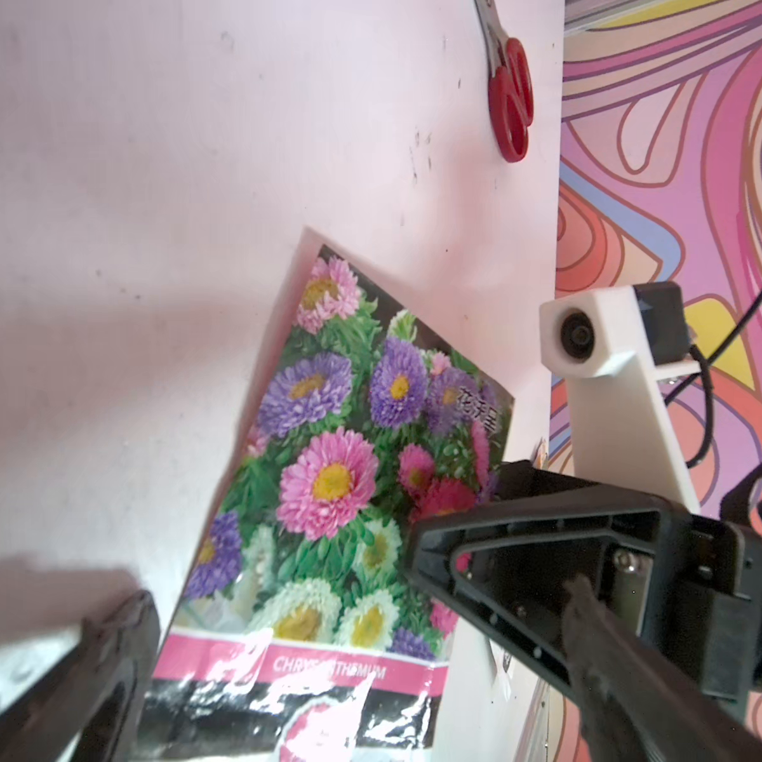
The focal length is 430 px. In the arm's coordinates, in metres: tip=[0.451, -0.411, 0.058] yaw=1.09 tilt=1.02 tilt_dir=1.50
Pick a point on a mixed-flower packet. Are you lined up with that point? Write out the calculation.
Mixed-flower packet: pixel (303, 665)
Where the gripper would land if it went straight down: (244, 566)
Offset right in the picture ≈ 0.017 m
Offset up in the picture ≈ -0.036 m
Picture right, in the arm's axes = (cos(yaw), sin(yaw)) = (cos(1.09), sin(1.09)) = (0.462, 0.887)
Picture up, in the arm's axes = (-sin(yaw), cos(yaw)) = (-0.887, 0.462)
Move = offset right * picture right + offset up * picture up = 0.017 * (0.462, 0.887) + (-0.036) * (-0.887, 0.462) = (0.040, -0.002) m
Goal = tip + move = (0.451, -0.411) + (0.040, -0.002) = (0.491, -0.413) m
Length of the move = sqrt(0.040^2 + (-0.002)^2) = 0.040 m
Lined up (within 0.02 m)? 0.040 >= 0.02, so no
